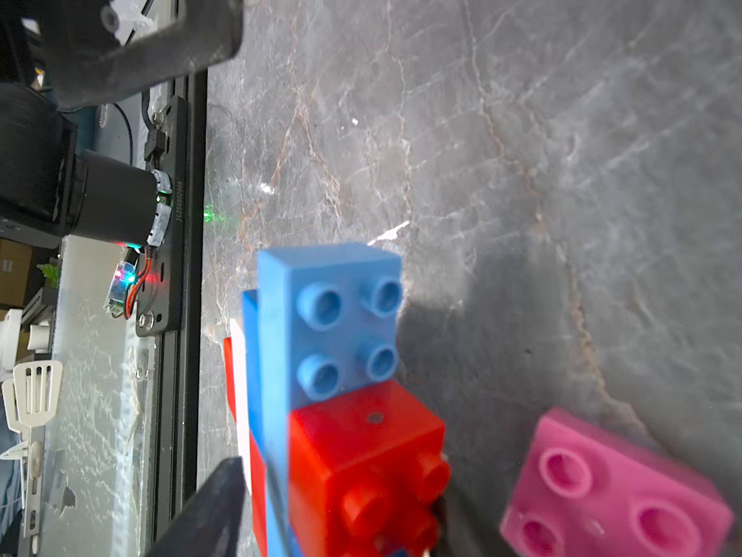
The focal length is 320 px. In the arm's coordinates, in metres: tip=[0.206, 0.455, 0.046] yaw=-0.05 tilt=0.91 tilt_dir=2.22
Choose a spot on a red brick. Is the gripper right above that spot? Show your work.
Red brick: pixel (368, 465)
Going straight down, the gripper lands at: (331, 473)
Offset right in the image ≈ 0.026 m
Offset up in the image ≈ 0.012 m
Image right, in the arm's axes = (cos(yaw), sin(yaw)) = (cos(-0.05), sin(-0.05)) = (0.999, -0.050)
Image up, in the arm's axes = (-sin(yaw), cos(yaw)) = (0.050, 0.999)
Move = offset right × image right + offset up × image up = 0.026 × (0.999, -0.050) + 0.012 × (0.050, 0.999) = (0.027, 0.011) m
Goal = tip + move = (0.206, 0.455) + (0.027, 0.011) = (0.233, 0.466) m
Length of the move = √(0.027² + 0.011²) = 0.029 m
Lined up (within 0.02 m)? 0.029 ≥ 0.02, so no
